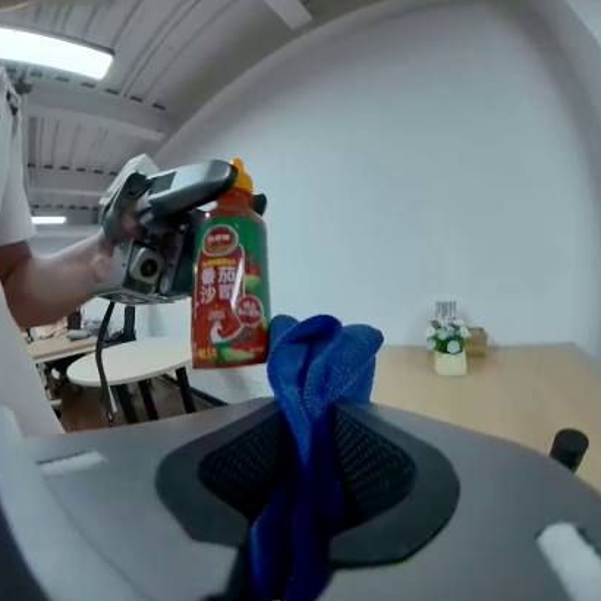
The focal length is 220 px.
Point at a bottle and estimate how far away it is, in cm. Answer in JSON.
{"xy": [232, 283], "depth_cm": 12.7}
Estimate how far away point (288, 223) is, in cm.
120.8
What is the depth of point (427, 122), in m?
0.78
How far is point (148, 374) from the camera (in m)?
0.89
